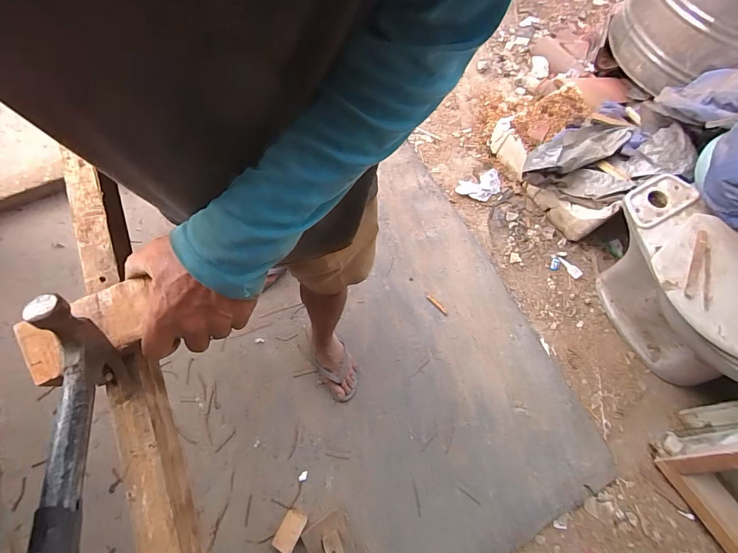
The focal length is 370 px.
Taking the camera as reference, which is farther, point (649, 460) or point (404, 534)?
point (649, 460)

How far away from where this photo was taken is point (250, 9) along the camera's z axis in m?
0.21

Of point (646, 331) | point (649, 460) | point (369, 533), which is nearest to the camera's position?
point (369, 533)

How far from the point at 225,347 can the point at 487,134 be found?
1.27 metres

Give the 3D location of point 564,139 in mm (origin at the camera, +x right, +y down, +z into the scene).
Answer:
(646, -455, 1237)

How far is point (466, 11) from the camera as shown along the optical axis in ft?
0.81

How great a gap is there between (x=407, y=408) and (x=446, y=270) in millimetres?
475

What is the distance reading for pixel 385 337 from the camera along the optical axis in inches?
47.66

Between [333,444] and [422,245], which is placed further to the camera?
[422,245]

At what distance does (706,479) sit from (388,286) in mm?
1157

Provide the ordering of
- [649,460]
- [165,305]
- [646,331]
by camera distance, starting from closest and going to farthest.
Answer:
[165,305] → [649,460] → [646,331]

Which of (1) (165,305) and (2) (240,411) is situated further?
(2) (240,411)

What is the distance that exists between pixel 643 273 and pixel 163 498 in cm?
139.1

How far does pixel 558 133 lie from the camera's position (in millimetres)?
1346

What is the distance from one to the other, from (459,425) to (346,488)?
0.37 meters

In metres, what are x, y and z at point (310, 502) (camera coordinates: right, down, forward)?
(-0.161, 0.618, 1.021)

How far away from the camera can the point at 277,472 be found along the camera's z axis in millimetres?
1048

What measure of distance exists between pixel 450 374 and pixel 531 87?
4.302 ft

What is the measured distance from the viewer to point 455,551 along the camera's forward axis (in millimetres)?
1010

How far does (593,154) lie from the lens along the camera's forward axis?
127.0 centimetres

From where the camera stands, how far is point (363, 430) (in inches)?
43.36

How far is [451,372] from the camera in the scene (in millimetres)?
1169

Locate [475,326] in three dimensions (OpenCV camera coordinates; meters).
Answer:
(0.351, 0.164, 1.226)
